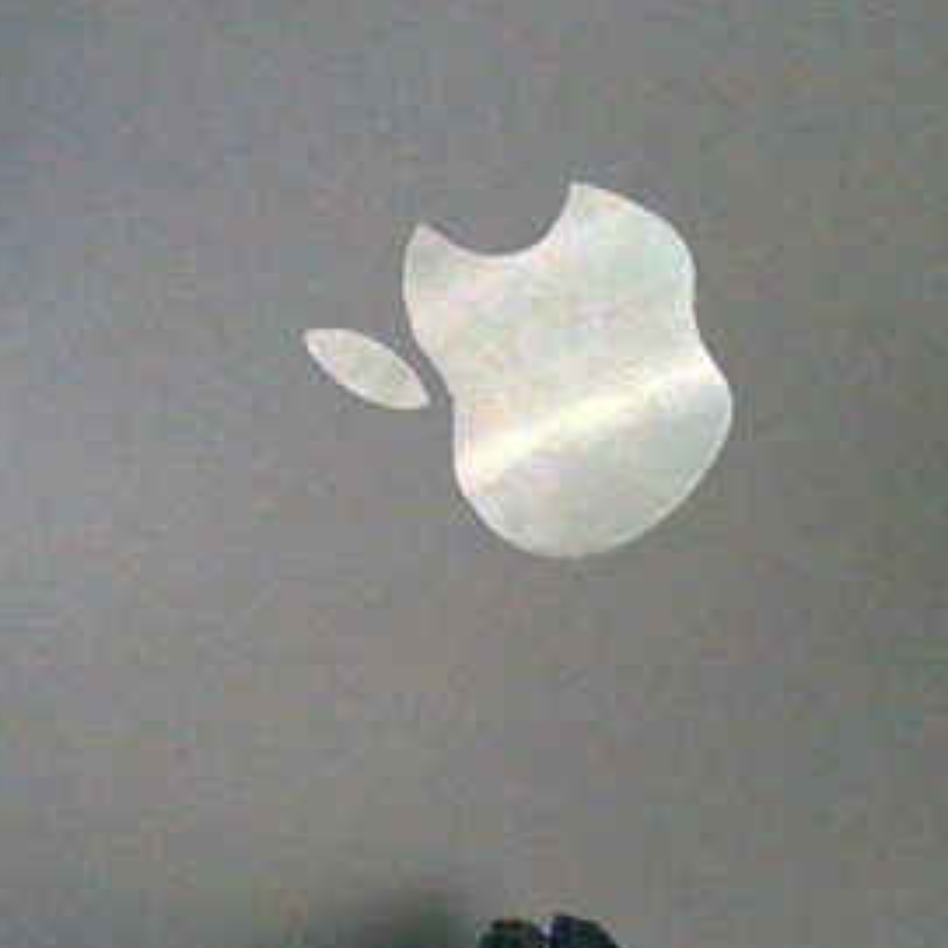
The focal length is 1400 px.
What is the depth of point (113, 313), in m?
0.10
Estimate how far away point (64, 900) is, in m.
0.10
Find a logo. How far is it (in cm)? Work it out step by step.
Position in the image: (568, 376)
Opposite edges: (537, 242), (623, 541)
Span in pixels = √((623 - 537)² + (541 - 242)²) = 311 px
Real span ≈ 2.7 cm
Depth = focal length · real span / span in pixels = 1400 · 2.7 / 311 = 12.2 cm
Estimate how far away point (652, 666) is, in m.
0.12
